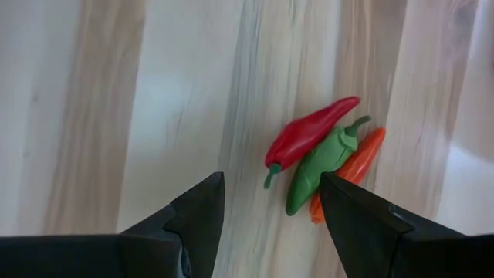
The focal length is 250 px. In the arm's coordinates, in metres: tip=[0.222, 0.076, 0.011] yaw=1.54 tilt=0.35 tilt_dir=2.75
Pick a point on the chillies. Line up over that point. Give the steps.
Chillies: at (324, 154)
Where the gripper would land: (265, 178)
Error right in the picture: about 0.028 m
Error up in the picture: about 0.012 m
Picture right, in the arm's axes = (cos(yaw), sin(yaw)) = (cos(1.54), sin(1.54)) = (0.031, 1.000)
Picture up, in the arm's axes = (-sin(yaw), cos(yaw)) = (-1.000, 0.031)
Move = error right * picture right + error up * picture up = 0.028 * (0.031, 1.000) + 0.012 * (-1.000, 0.031) = (-0.011, 0.028) m
Target = tip + move = (0.222, 0.076) + (-0.011, 0.028) = (0.211, 0.104) m
Length of the move = sqrt((-0.011)^2 + 0.028^2) = 0.030 m
Lined up before the move (within 0.02 m)? 0.030 >= 0.02, so no
